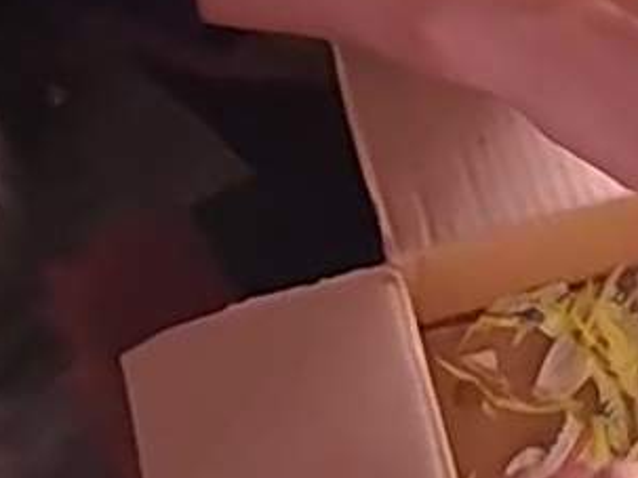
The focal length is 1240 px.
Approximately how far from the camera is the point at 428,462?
1.586 feet

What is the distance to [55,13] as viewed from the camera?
130.4 centimetres

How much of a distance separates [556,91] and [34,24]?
1040mm

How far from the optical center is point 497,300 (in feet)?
2.032

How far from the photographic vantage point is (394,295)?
50.8 centimetres

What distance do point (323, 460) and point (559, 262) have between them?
187 mm

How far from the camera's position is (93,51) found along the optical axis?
1382mm

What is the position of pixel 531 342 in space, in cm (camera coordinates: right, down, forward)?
(10.8, 5.2, 62.2)

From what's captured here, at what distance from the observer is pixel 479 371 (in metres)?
0.618

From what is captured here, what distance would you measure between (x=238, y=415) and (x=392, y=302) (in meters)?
0.076

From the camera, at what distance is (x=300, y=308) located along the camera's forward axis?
1.665ft

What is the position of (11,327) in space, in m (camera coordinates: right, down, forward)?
(-0.326, 0.093, 1.373)

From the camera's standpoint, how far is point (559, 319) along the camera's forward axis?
62.0 centimetres

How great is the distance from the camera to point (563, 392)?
61.1 cm

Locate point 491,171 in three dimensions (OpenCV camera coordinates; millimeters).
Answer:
(75, -29, 528)

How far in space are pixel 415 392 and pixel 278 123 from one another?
0.217 m
